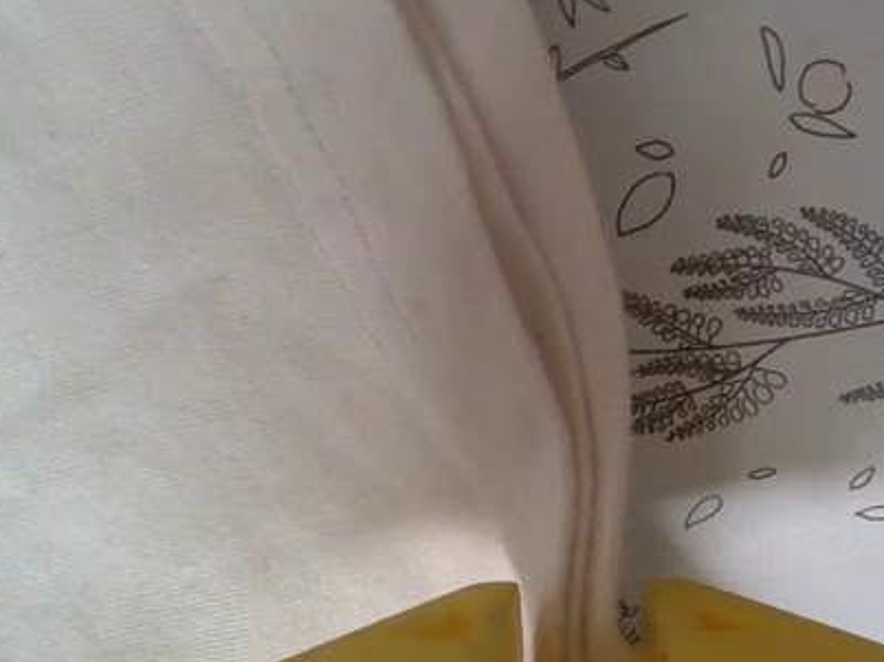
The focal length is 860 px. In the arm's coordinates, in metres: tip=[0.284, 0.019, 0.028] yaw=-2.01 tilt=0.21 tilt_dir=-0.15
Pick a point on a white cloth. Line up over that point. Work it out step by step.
White cloth: pixel (245, 335)
Spot straight below the gripper: (585, 574)
Error right in the picture ≈ -0.039 m
Error up in the picture ≈ 0.028 m
Picture right, in the arm's axes = (cos(yaw), sin(yaw)) = (cos(-2.01), sin(-2.01)) = (-0.425, -0.905)
Picture up, in the arm's axes = (-sin(yaw), cos(yaw)) = (0.905, -0.425)
Move = error right * picture right + error up * picture up = -0.039 * (-0.425, -0.905) + 0.028 * (0.905, -0.425) = (0.042, 0.023) m
Target = tip + move = (0.284, 0.019) + (0.042, 0.023) = (0.326, 0.042) m
Length of the move = sqrt(0.042^2 + 0.023^2) = 0.048 m
Lined up already (within 0.02 m)? 0.048 >= 0.02, so no
